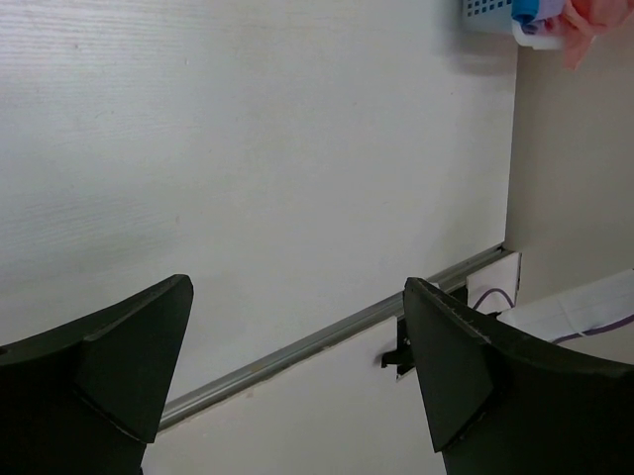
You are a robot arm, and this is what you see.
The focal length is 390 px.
From where this photo was taken, how far away is pixel (x=345, y=264)? Round it. -> 22 inches
Compute the depth of the table located at (x=249, y=148) in camera coordinates. Round it. -> 17 inches
How far into the scene is pixel (x=170, y=420), counting from the camera? Round it. -> 17 inches
